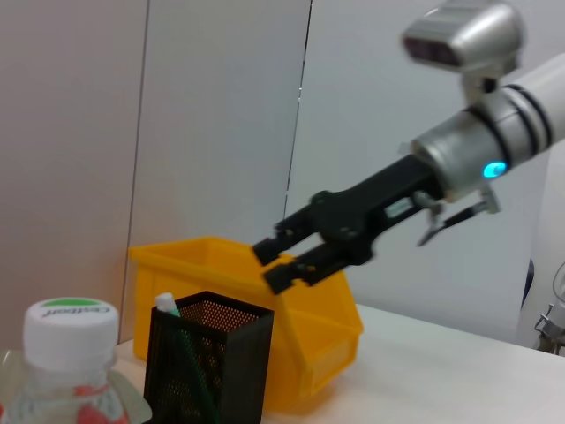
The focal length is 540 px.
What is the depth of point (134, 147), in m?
0.57
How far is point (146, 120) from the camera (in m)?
0.58
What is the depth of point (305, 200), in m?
0.95
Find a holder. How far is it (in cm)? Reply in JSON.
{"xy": [213, 362], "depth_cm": 38.7}
